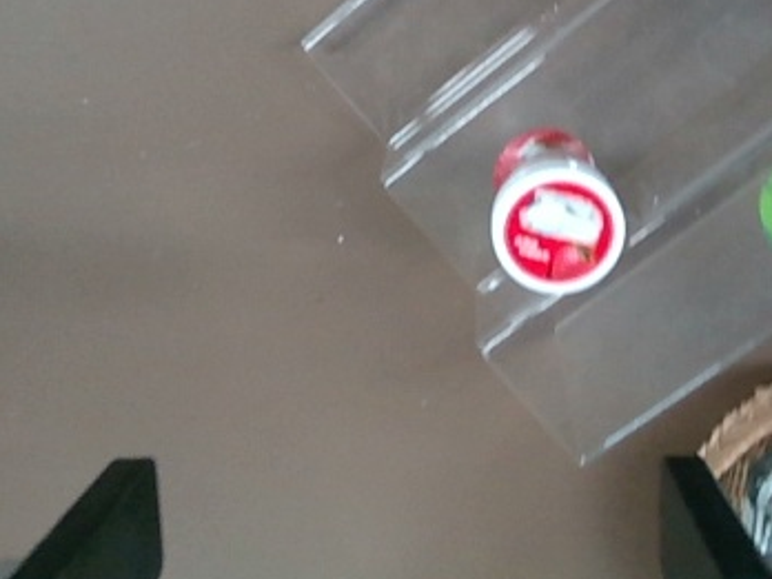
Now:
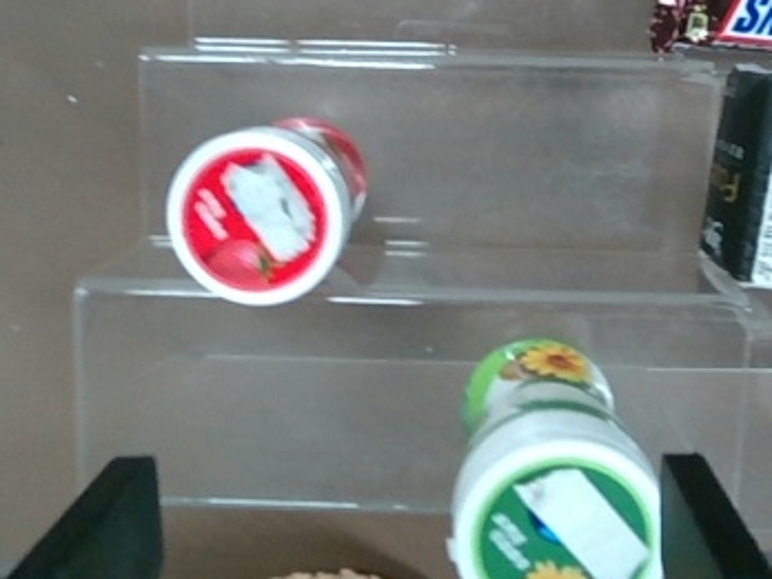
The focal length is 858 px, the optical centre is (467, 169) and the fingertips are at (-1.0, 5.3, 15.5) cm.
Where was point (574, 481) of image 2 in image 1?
out of view
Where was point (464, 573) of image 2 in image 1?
out of view
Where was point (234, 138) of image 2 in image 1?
[507, 196]
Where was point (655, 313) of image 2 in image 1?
out of view
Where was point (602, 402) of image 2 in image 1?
out of view
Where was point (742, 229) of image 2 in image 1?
out of view
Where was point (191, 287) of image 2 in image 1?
[546, 298]
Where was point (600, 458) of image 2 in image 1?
out of view
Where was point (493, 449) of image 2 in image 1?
out of view
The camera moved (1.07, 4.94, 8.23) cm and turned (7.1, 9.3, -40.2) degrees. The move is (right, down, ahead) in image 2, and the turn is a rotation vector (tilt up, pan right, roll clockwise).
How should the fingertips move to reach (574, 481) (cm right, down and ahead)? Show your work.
Same point in image 1: out of view, so can't triangulate
Depth: about 20.9 cm
Right of the camera = (x - centre x) * depth / focal length = (574 - 467) * 20.9 / 858 = 2.6 cm
Down from the camera = (y - centre y) * depth / focal length = (481 - 169) * 20.9 / 858 = 7.6 cm
Offset = (right, down, depth) - fingertips = (2.6, 7.6, 20.9) - (-1.0, 5.3, 15.5) = (3.6, 2.3, 5.4) cm
If I closed now, would that point be between the fingertips? no
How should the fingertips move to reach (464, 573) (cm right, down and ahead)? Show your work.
Same point in image 1: out of view, so can't triangulate
Depth: about 21.2 cm
Right of the camera = (x - centre x) * depth / focal length = (464 - 467) * 21.2 / 858 = -0.1 cm
Down from the camera = (y - centre y) * depth / focal length = (573 - 169) * 21.2 / 858 = 10.0 cm
Offset = (right, down, depth) - fingertips = (-0.1, 10.0, 21.2) - (-1.0, 5.3, 15.5) = (0.9, 4.7, 5.7) cm
If I closed now, would that point be between the fingertips? no
